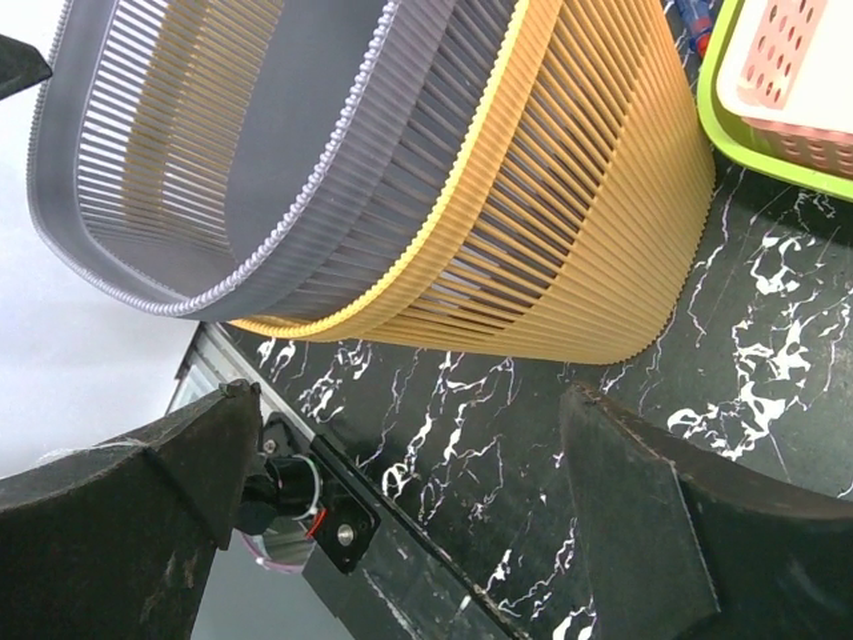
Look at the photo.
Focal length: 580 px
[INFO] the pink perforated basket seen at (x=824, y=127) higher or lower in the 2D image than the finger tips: higher
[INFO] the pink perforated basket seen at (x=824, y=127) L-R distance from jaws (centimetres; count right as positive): +19.4
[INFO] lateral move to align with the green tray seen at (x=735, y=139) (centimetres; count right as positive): +18.6
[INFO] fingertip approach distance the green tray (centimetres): 21.5
